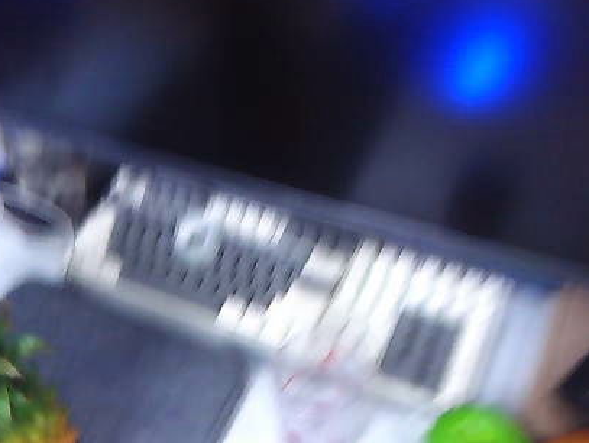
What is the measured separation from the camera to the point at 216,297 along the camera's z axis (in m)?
0.659

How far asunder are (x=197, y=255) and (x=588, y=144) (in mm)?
403

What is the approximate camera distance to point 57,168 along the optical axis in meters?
0.717

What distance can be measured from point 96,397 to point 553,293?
464mm

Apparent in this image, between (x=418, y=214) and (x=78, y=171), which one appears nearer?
(x=418, y=214)

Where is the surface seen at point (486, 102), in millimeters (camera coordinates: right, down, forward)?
(116, -72, 411)

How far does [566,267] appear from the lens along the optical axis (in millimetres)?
481

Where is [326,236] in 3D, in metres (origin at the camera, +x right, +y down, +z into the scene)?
(0.033, 0.016, 0.688)

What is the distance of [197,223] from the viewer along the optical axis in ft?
2.297

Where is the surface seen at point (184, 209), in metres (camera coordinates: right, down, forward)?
(-0.122, -0.014, 0.725)

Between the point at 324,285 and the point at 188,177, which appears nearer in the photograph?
the point at 188,177

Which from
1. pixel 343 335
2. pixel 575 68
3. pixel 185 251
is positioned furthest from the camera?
pixel 185 251

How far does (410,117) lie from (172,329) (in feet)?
1.112

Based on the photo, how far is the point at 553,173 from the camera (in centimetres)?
43.2

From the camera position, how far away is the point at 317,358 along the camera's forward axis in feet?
1.964

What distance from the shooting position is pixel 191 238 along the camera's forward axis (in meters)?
0.688

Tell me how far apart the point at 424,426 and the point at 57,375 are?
1.149 feet

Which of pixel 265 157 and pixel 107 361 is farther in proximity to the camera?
pixel 107 361

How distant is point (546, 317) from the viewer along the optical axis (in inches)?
26.53

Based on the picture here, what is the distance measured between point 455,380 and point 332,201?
202 millimetres

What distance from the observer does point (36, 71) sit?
1.807 feet

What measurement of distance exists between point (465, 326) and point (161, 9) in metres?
0.381

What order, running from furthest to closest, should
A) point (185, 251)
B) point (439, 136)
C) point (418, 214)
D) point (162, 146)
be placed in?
point (185, 251) > point (162, 146) > point (418, 214) > point (439, 136)
